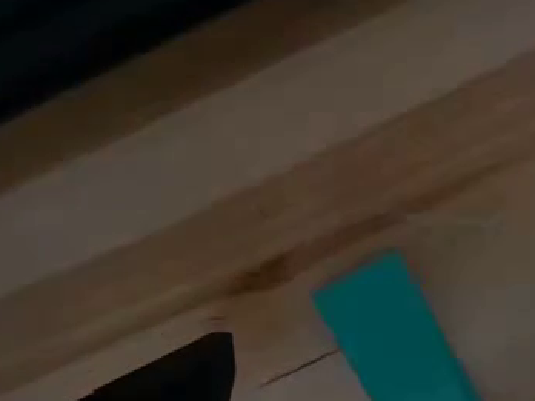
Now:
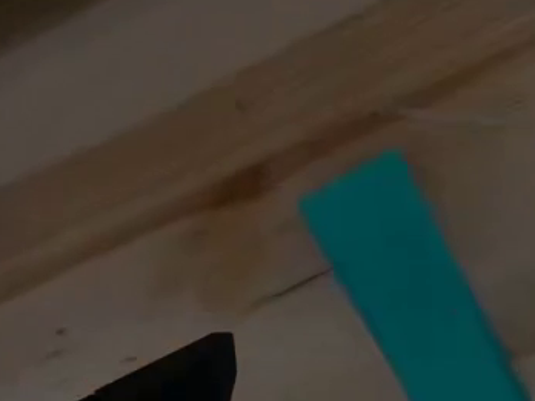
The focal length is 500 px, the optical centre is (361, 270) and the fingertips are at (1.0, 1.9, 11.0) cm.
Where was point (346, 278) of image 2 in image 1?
[353, 357]
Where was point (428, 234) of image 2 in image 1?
[425, 321]
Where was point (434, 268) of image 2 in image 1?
[431, 350]
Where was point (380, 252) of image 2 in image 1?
[383, 337]
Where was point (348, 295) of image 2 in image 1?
[354, 372]
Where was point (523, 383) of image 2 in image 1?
out of view
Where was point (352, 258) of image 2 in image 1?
[358, 340]
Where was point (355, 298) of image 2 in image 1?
[362, 377]
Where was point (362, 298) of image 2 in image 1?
[367, 377]
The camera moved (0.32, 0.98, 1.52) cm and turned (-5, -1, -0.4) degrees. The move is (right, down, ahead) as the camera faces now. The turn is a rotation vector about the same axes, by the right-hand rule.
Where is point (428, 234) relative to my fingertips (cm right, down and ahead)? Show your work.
In image 1: (425, 321)
Lens distortion: small
Without the rotation = (425, 321) rotated by (5, 1, 0.4) degrees = (433, 278)
Shift in y = 278 - 234 = 44 px
Pixels from centre = 278 - 270 = 8 px
Depth = (focal length * move down - pixels from centre * move ahead) / shift = (500 * 0.98 - 8 * 1.52) / 44 = (490 - 12.16) / 44 = 477.84 / 44 = 10.9 cm
Right of the camera = (x - centre x) * depth / focal length = (428 - 361) * 10.9 / 500 = 1.5 cm
Down from the camera = (y - centre y) * depth / focal length = (234 - 270) * 10.9 / 500 = -0.8 cm
Offset = (right, down, depth) - fingertips = (1.5, -0.8, 10.9) - (1.0, 1.9, 11.0) = (0.5, -2.7, -0.1) cm
Is that point where the fingertips would close? no
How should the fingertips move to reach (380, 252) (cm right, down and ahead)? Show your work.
In image 1: (383, 337)
Lens distortion: small
Without the rotation = (383, 337) rotated by (5, 1, 0.4) degrees = (391, 293)
Shift in y = 293 - 252 = 41 px
Pixels from centre = 293 - 270 = 23 px
Depth = (focal length * move down - pixels from centre * move ahead) / shift = (500 * 0.98 - 23 * 1.52) / 41 = (490 - 34.96) / 41 = 455.04 / 41 = 11.1 cm
Right of the camera = (x - centre x) * depth / focal length = (380 - 361) * 11.1 / 500 = 0.4 cm
Down from the camera = (y - centre y) * depth / focal length = (252 - 270) * 11.1 / 500 = -0.4 cm
Offset = (right, down, depth) - fingertips = (0.4, -0.4, 11.1) - (1.0, 1.9, 11.0) = (-0.6, -2.3, 0.1) cm
Is that point where the fingertips would close? no
